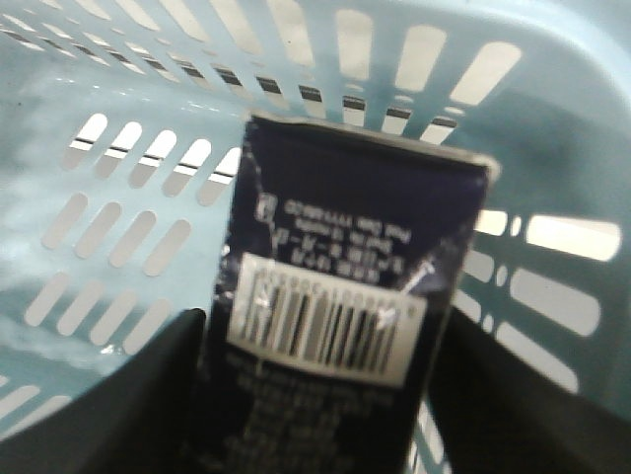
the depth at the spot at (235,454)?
roughly 3.4 inches

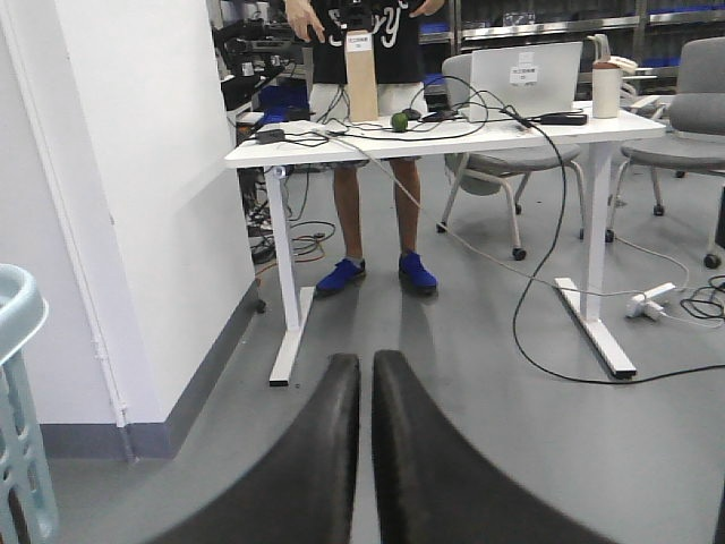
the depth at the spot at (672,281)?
roughly 90.7 inches

